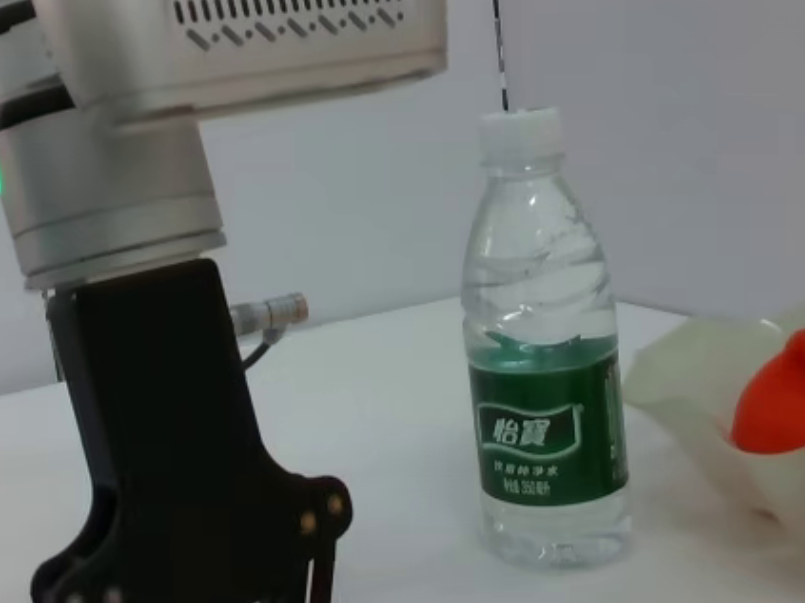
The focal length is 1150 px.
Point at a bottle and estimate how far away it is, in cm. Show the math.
Pixel: (539, 326)
Endpoints: (524, 113), (558, 568)
Apparent size = sqrt((558 - 524)^2 + (568 - 113)^2) = 456 px
Actual size ≈ 17.5 cm
Distance from the camera = focal length * actual size / apparent size = 1150 * 17.5 / 456 = 44.1 cm
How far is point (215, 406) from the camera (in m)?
0.300
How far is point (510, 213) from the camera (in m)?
0.433
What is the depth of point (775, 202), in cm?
73.1
